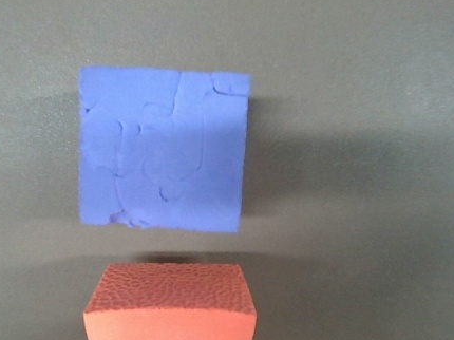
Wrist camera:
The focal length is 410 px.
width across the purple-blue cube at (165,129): 6.0 centimetres
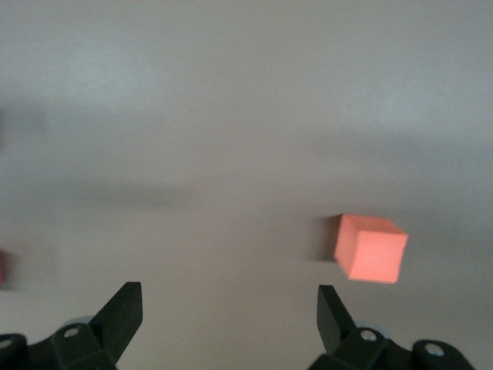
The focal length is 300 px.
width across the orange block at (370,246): 8.0 centimetres
